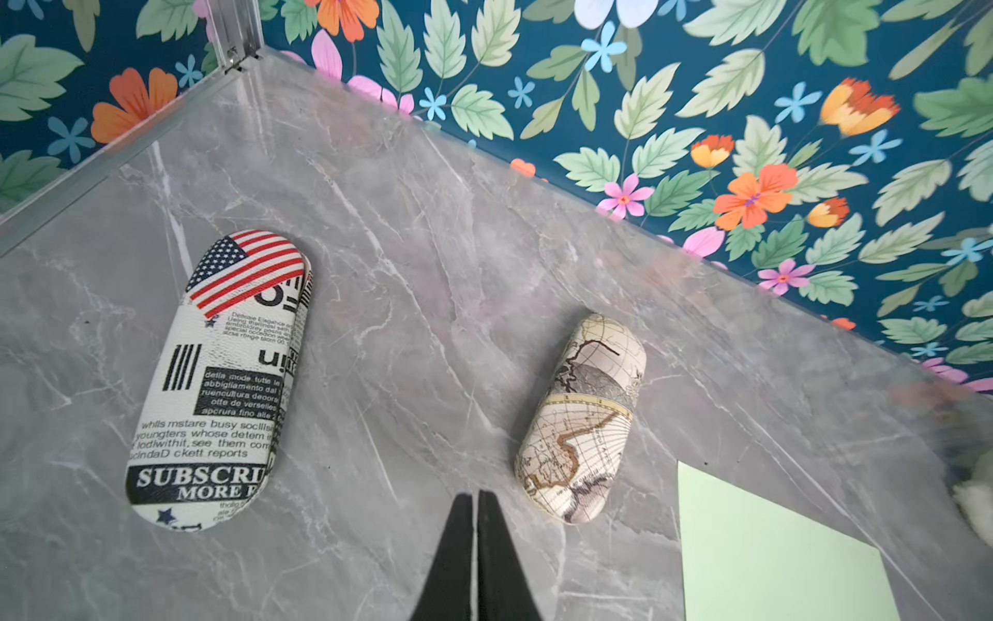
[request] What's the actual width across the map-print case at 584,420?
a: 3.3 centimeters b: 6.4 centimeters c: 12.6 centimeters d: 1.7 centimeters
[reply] b
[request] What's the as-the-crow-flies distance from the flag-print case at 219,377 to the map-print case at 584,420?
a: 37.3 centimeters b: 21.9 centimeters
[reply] b
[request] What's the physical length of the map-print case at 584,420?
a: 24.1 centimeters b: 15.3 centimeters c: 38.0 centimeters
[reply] b
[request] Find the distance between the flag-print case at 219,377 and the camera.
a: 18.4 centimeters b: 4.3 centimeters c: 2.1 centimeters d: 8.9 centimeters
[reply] a
